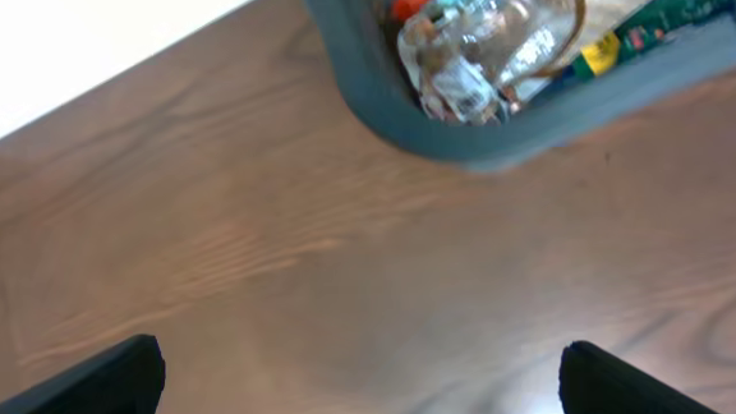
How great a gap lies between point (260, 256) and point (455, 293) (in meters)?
0.235

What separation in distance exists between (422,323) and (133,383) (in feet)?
1.286

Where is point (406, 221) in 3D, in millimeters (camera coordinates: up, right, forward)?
(-17, 44, 469)

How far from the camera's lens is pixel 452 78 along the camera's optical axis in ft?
1.163

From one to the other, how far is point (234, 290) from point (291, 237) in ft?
0.325

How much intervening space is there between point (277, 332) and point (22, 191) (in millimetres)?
465

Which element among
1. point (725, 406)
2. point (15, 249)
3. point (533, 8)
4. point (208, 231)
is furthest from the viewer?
point (15, 249)

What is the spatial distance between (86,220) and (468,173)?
0.523m

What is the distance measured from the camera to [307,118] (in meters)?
0.516

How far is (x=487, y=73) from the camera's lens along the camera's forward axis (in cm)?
34.6

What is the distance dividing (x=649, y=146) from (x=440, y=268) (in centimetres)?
24.6

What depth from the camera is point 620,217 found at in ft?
1.378

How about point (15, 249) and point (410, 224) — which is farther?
point (15, 249)

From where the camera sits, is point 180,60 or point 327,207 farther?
point 180,60

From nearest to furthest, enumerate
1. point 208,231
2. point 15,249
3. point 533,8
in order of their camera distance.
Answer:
point 533,8 → point 208,231 → point 15,249

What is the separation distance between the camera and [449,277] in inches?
17.72

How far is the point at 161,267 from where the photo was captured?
21.00 inches

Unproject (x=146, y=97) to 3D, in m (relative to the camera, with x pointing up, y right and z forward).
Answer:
(0.154, -0.313, 0.578)

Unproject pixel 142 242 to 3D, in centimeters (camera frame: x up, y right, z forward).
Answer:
(-4.7, -30.2, 54.6)

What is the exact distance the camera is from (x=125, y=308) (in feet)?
1.761

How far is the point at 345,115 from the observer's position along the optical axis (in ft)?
1.656

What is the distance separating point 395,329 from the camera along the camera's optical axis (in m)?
0.455

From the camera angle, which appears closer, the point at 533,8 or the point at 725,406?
the point at 533,8
